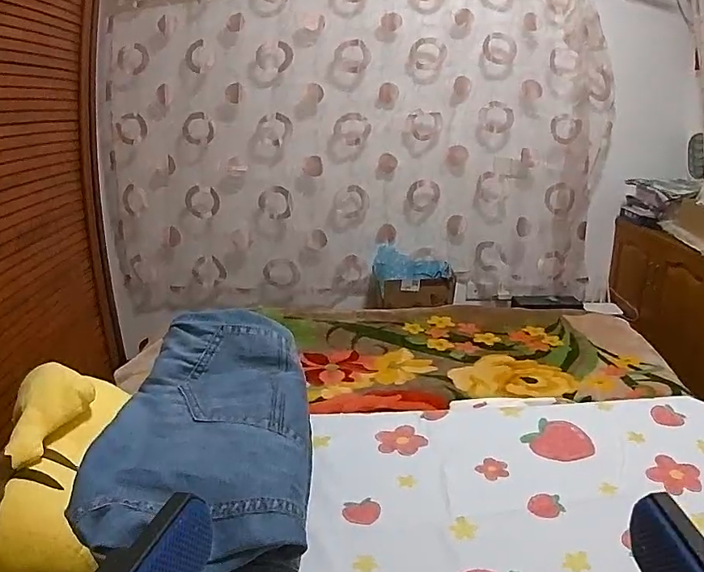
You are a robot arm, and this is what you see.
> Would you say the yellow plush toy at pixel <34, 465> sits under 90 cm away from the camera? (yes/no)
yes
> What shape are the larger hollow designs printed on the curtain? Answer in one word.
Rings
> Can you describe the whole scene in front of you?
A folded pair of blue denim pants lies beside a yellow plush toy, next to a white surface printed with strawberries and flowers. Behind them is a bed with a colorful floral blanket, and a pale curtain with a ring and dot pattern hangs at the back. There is brown slatted wood on the left and a wooden cabinet with things piled on it on the right.
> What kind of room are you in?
A bedroom
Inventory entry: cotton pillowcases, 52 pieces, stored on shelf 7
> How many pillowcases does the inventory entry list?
The entry lists 52 pieces.
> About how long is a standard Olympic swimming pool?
An Olympic swimming pool is 50 meters long.
> Using depth, how far is the yellow plush toy at pixel <34, 465> from the spot at <386, 452>?
Straight line: 46 cm.
